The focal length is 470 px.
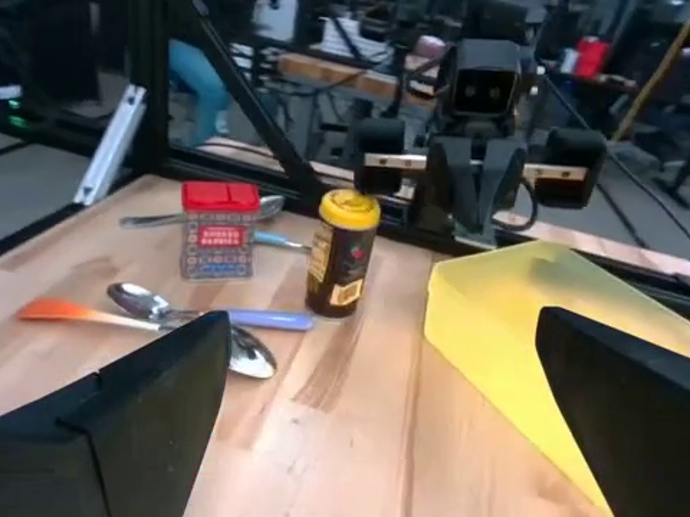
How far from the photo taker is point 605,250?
2.190 feet

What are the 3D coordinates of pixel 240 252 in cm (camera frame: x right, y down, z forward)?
(-9.5, -0.6, 43.0)

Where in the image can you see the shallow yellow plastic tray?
(500,319)

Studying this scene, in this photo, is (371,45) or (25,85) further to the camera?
(371,45)

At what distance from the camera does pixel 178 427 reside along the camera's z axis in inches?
3.19

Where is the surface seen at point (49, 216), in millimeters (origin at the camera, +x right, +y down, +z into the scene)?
(-299, -43, 475)

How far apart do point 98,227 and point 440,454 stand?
38.7 centimetres

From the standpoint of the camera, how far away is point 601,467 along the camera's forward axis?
0.09 meters

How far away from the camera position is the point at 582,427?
9.1 cm

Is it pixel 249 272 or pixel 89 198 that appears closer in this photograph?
pixel 249 272

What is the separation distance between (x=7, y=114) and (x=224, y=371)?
71.0cm

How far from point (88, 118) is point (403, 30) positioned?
116.3cm

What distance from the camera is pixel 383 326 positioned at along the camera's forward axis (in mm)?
425

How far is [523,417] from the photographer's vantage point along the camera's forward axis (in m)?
0.34

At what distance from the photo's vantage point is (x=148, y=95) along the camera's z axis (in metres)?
0.55

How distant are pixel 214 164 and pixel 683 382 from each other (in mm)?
627

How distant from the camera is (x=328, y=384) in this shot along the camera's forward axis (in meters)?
0.35

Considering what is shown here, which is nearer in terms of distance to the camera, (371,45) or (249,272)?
(249,272)
